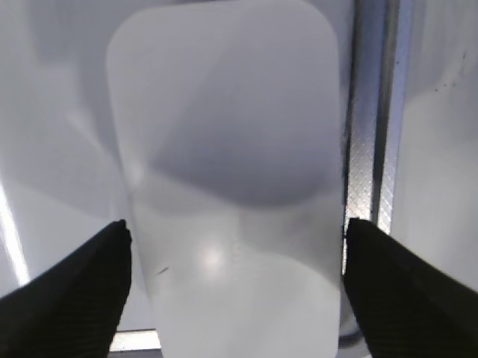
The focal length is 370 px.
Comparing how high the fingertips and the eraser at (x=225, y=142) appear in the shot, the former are lower.
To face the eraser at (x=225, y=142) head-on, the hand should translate 4 mm to the left and 25 mm up.
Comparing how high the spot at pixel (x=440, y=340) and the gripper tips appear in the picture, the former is lower.
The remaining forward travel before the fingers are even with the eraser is 27 mm.
